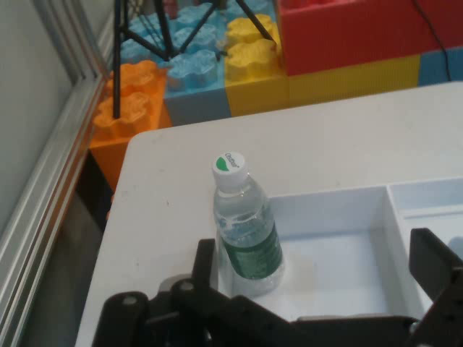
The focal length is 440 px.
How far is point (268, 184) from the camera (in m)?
0.646
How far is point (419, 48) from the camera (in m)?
0.988
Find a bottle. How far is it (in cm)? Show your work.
Position in the image: (243, 216)
Edge pixels: (218, 230), (272, 216)
Size in the image = √((272 − 218)² + (230 − 216)²) = 56 px
Physical size ≈ 5.8 cm
Depth = focal length × physical size ÷ size in the image = 440 × 5.8 ÷ 56 = 45.6 cm
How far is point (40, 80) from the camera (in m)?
0.981
